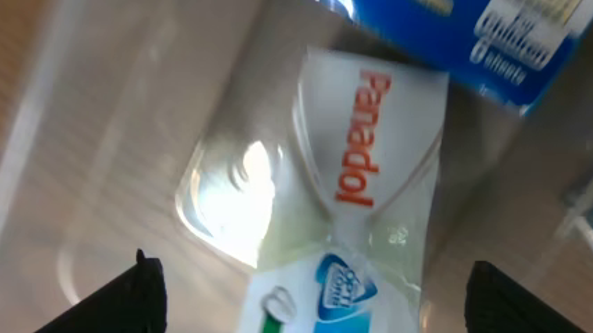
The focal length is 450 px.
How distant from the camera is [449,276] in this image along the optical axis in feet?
0.632

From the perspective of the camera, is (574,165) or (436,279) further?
(436,279)

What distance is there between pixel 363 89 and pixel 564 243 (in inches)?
4.35

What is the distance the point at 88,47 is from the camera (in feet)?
0.665

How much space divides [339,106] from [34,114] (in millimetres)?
157

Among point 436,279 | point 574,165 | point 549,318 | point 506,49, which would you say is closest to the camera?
point 549,318

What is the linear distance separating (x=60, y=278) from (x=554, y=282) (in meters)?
0.229

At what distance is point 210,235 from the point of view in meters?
0.211

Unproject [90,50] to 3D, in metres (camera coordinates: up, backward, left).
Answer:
(0.052, -0.203, 0.092)

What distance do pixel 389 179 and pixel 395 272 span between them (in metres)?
0.027

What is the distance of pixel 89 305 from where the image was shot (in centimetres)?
7.8

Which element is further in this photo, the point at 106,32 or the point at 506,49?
the point at 106,32

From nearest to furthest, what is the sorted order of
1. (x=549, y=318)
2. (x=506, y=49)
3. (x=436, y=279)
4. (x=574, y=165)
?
(x=549, y=318)
(x=506, y=49)
(x=574, y=165)
(x=436, y=279)

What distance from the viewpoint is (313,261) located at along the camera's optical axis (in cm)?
13.1

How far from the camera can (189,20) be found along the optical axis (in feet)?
0.624

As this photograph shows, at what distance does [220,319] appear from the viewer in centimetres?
22.0

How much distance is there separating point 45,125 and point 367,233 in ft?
0.549

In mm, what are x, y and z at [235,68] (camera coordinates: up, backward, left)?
(42, -191, 26)

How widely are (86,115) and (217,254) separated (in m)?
0.088

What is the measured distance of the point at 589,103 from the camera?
16.6 cm

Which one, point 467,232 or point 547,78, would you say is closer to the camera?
point 547,78

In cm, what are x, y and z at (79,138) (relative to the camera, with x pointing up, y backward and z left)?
(1.4, -21.4, 10.1)

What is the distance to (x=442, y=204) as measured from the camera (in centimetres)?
18.6
